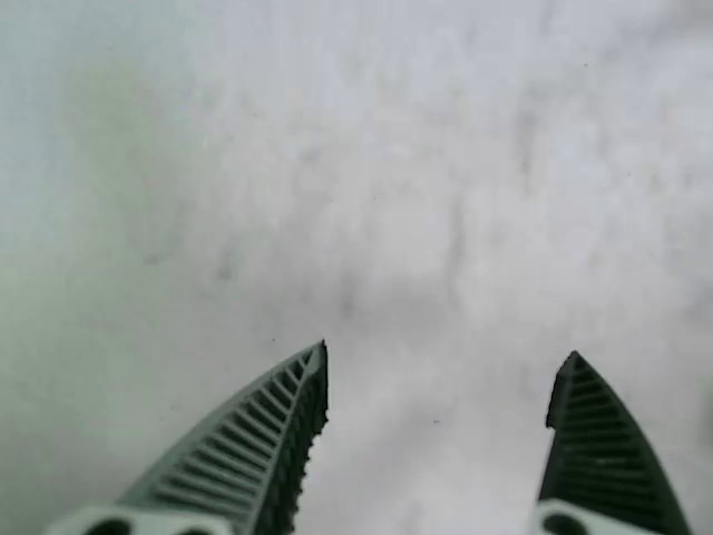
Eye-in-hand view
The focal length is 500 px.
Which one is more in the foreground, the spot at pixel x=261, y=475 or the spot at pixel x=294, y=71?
The spot at pixel x=261, y=475
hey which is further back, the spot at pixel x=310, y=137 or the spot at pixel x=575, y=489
The spot at pixel x=310, y=137
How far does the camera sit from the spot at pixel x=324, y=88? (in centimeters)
17.5 cm
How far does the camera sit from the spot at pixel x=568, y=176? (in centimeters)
16.1 cm
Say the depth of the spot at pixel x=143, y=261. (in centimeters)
18.0 cm
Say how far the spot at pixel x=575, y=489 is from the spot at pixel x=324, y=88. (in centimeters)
14.3 cm
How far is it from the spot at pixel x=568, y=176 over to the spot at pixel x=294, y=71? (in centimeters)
9.9 cm
